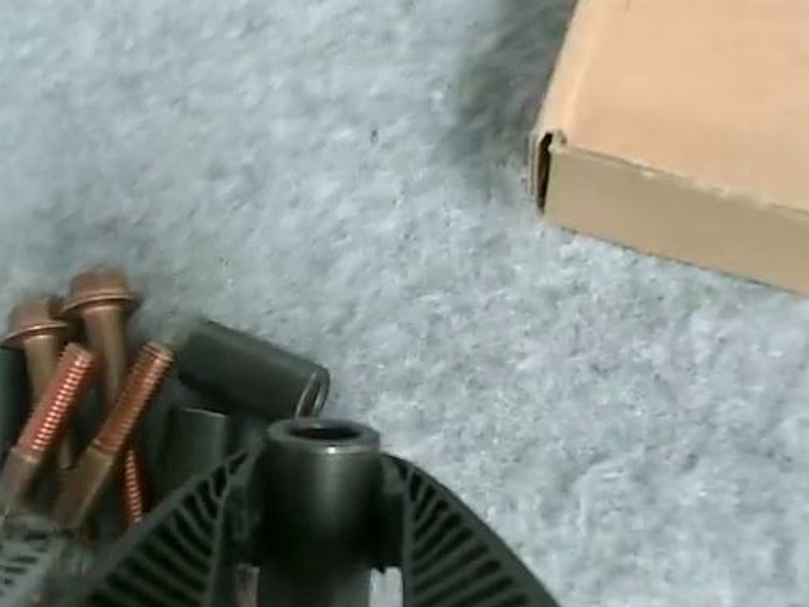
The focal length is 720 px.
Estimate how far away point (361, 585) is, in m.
0.119
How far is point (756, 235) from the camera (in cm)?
14.3
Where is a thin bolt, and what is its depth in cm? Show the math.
Pixel: (87, 480)
Opposite edges: (61, 526), (165, 347)
Apparent span = sqrt((165 - 61)**2 + (526 - 347)**2) = 207 px
Actual span ~ 4.7 cm
Distance from the camera = focal length * actual span / apparent span = 720 * 4.7 / 207 = 16.3 cm
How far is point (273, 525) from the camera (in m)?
0.117
